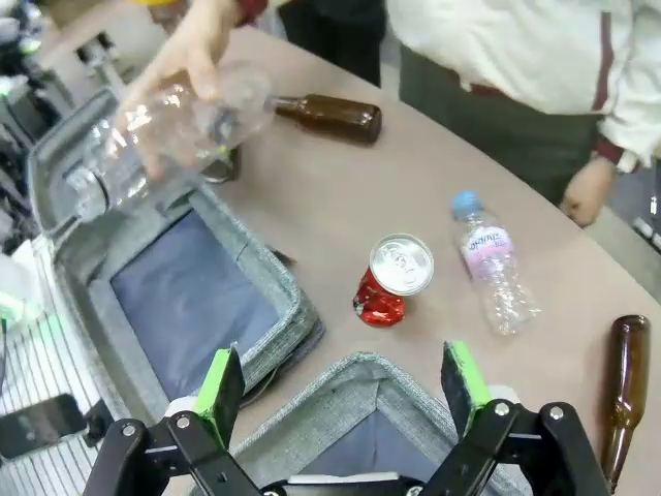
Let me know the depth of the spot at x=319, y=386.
0.287m

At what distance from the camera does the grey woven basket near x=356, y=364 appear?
0.300m

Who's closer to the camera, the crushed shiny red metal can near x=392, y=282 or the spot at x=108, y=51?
The crushed shiny red metal can near x=392, y=282

